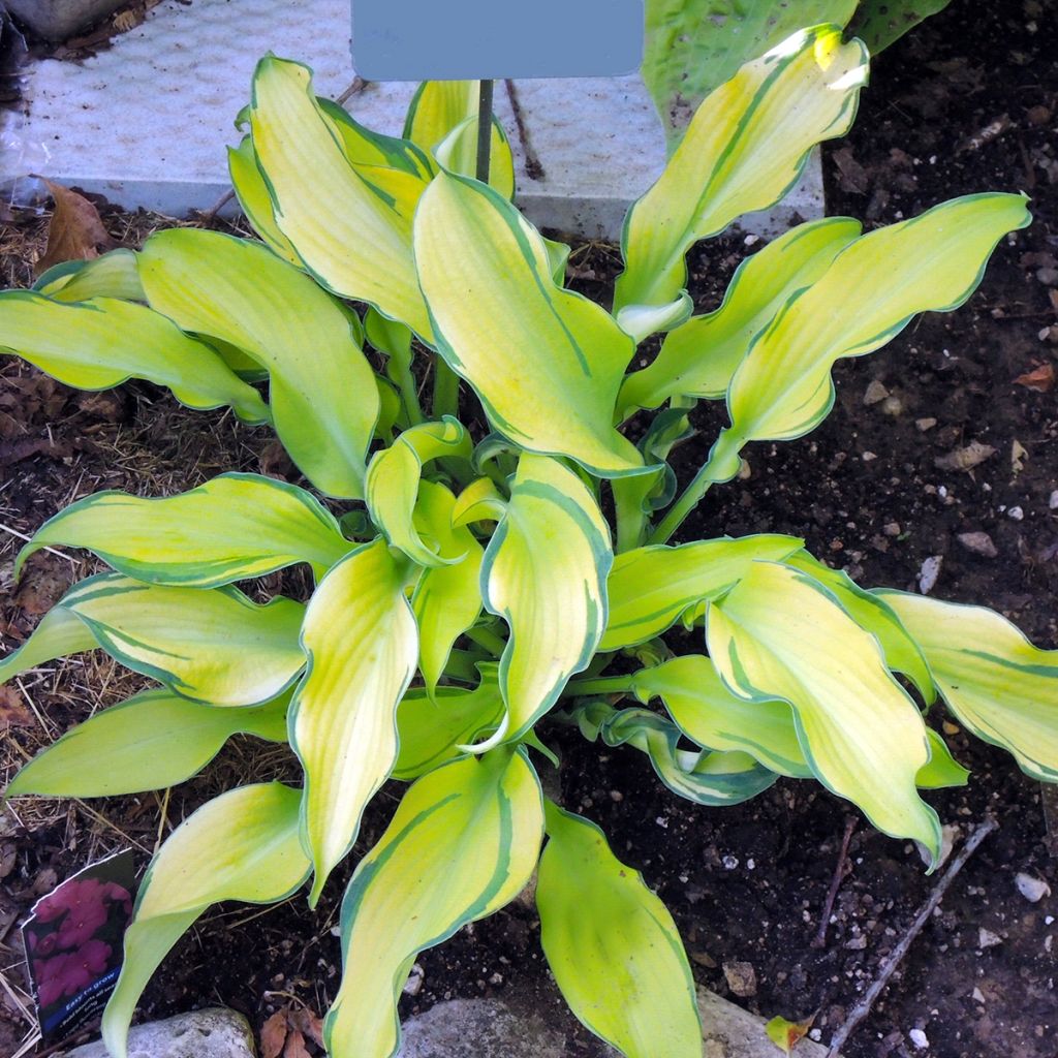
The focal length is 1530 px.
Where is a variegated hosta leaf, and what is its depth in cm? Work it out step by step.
Position in the image: (350, 697)
Edges: (312, 904), (372, 541)
Size in pixels = √((372 − 312)² + (904 − 541)²) = 368 px
True size ≈ 14.5 cm
Depth = focal length × true size ÷ size in pixels = 1530 × 14.5 ÷ 368 = 60.3 cm
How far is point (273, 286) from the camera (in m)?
0.726
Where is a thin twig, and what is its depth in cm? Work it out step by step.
Position in the image: (835, 883)
Edges: (817, 946), (853, 816)
Size in pixels = √((853 − 817)² + (946 − 816)²) = 135 px
True size ≈ 6.8 cm
Depth = focal length × true size ÷ size in pixels = 1530 × 6.8 ÷ 135 = 77.1 cm
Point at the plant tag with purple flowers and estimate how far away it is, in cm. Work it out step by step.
Position in the image: (80, 943)
Edges: (48, 1039), (109, 857)
Size in pixels = √((109 − 48)² + (1039 − 857)²) = 192 px
True size ≈ 8.7 cm
Depth = focal length × true size ÷ size in pixels = 1530 × 8.7 ÷ 192 = 69.3 cm
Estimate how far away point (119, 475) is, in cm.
84.3
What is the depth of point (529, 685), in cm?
59.7
